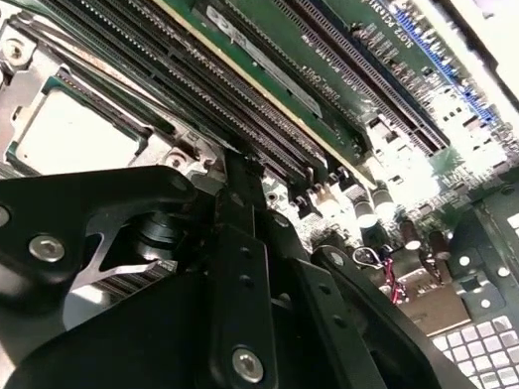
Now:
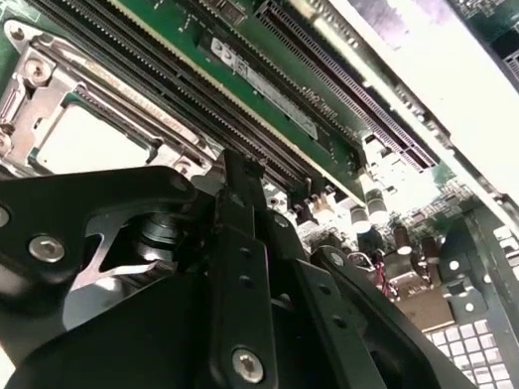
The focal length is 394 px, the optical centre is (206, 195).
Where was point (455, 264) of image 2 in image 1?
[466, 259]
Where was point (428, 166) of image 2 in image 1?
[437, 148]
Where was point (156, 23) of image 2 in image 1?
out of view
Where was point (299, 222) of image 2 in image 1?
[301, 216]
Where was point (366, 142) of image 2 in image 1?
[370, 126]
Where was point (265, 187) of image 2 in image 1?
[264, 180]
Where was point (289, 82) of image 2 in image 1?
[288, 61]
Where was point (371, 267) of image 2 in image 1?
[379, 264]
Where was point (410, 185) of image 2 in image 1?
[416, 174]
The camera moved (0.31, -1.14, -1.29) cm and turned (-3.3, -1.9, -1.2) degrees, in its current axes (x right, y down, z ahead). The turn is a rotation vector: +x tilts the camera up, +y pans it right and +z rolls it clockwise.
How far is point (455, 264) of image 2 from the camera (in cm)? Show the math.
In image 1: (466, 259)
Lens distortion: small
Without the rotation = (466, 259) rotated by (3.3, 1.9, 1.2) degrees = (482, 243)
Disparity in x = 482 - 455 = 27 px
Pixels from centre = 482 - 206 = 276 px
Depth = (focal length * move right - pixels from centre * move ahead) / disparity = (394 * 0.31 - 276 * (-1.29)) / 27 = (122.14 - (-356.04)) / 27 = 478.18 / 27 = 17.7 cm
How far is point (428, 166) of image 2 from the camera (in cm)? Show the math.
In image 1: (437, 148)
Lens distortion: small
Without the rotation = (437, 148) rotated by (3.3, 1.9, 1.2) degrees = (458, 129)
Disparity in y = 129 - 166 = -37 px
Pixels from centre = 129 - 195 = -66 px
Depth = (focal length * move down - pixels from centre * move ahead) / disparity = (394 * (-1.14) - (-66) * (-1.29)) / (-37) = (-449.16 - 85.14) / (-37) = -534.3 / (-37) = 14.4 cm
